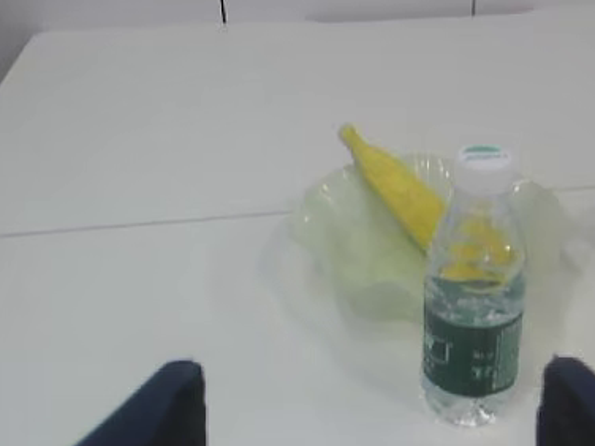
the bottle cap separation from fingertips	29.2 cm
